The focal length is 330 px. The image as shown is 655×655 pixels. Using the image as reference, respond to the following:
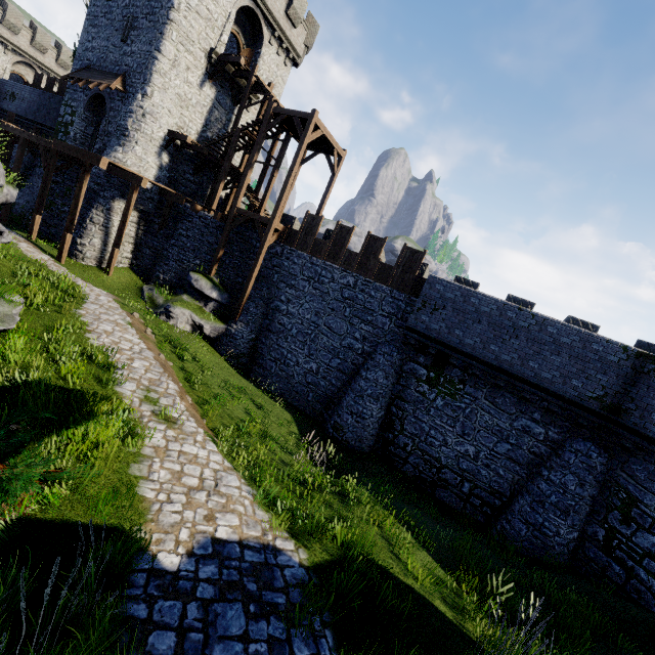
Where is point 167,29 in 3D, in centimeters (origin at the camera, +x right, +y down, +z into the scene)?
(-927, -1727, 1895)

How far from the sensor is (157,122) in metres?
19.9

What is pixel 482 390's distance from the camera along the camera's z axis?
46.2 feet

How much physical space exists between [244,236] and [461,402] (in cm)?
1522

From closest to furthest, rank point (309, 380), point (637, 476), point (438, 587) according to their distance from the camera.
1. point (438, 587)
2. point (637, 476)
3. point (309, 380)

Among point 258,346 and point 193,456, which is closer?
point 193,456

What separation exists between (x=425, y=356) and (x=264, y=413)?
25.4 feet

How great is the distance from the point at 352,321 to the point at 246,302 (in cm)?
648

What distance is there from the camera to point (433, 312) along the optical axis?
14.7m

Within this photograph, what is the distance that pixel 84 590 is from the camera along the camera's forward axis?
3709 mm

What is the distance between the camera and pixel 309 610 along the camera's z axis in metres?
4.89

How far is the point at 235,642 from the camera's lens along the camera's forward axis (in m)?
4.11

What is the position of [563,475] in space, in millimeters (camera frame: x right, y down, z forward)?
(8554, 5362, 11875)

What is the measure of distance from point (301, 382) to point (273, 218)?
9073 mm

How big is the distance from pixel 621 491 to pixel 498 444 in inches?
153

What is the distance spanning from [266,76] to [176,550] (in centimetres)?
3062

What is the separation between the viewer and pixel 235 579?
4.86m

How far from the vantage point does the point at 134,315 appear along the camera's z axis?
554 inches

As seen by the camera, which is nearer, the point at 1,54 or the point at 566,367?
the point at 566,367

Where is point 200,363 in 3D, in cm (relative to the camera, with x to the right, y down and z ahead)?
(-577, 165, 1484)

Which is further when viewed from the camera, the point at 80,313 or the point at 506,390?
the point at 506,390

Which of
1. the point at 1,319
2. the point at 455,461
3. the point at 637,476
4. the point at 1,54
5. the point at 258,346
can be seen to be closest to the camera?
the point at 1,319

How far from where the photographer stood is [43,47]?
112 feet
